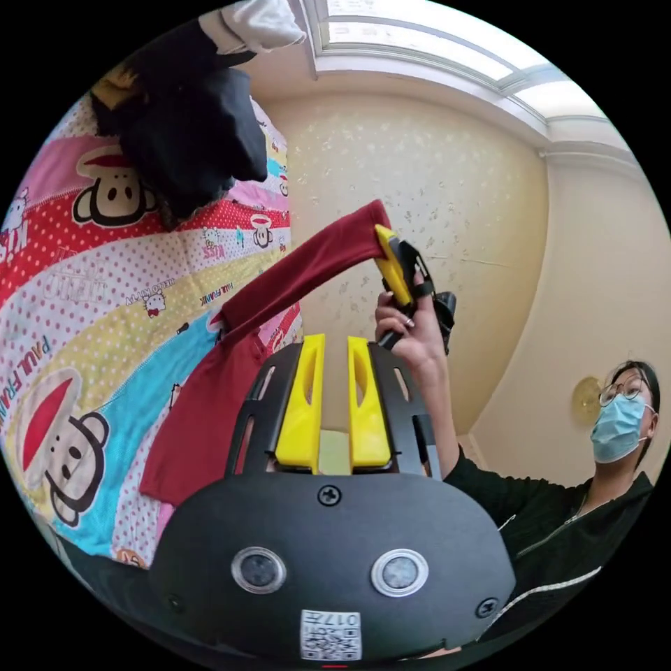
Along the camera's viewing axis, pixel column 457, row 372 is 204.1 cm out.
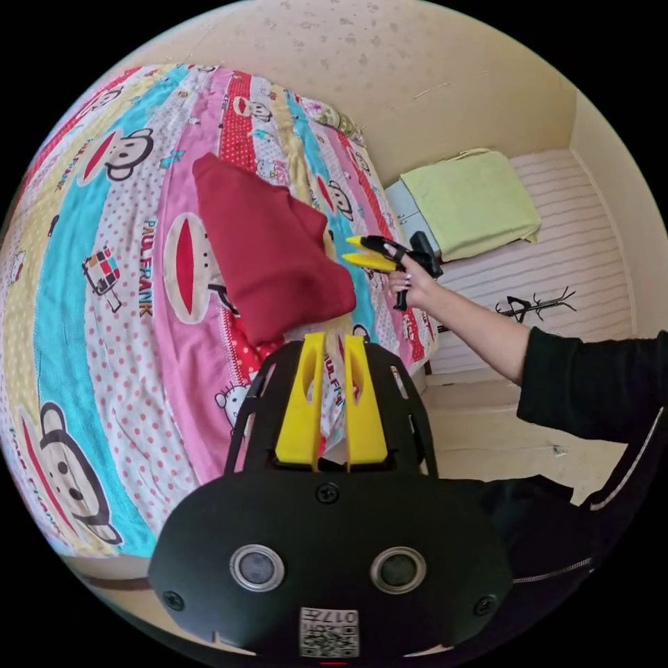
Along the camera's viewing axis, pixel column 302, row 413 is 7.6 cm out.
